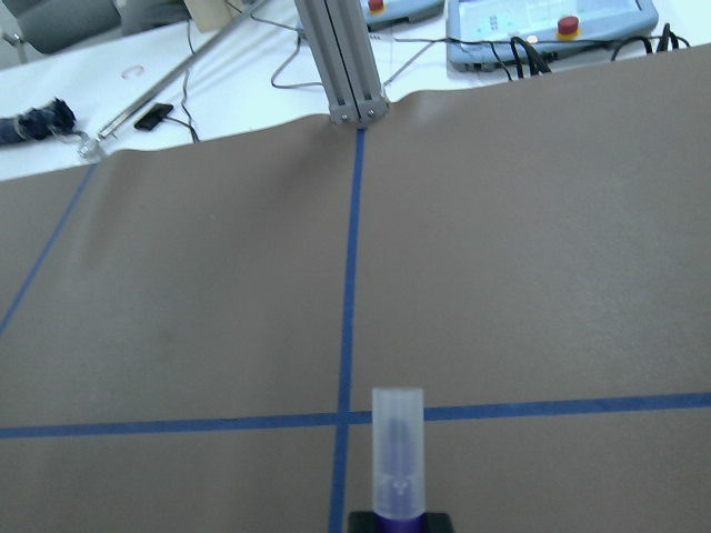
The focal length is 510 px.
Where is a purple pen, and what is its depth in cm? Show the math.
Location: (398, 408)
Edge pixels: (374, 460), (424, 460)
Size in the image = 424 - 374 = 50 px
Actual size ≈ 2.2 cm
Depth = focal length · actual size / size in the image = 510 · 2.2 / 50 = 22.4 cm
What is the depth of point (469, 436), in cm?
34.1
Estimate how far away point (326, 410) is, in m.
0.377
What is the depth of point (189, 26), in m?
1.025
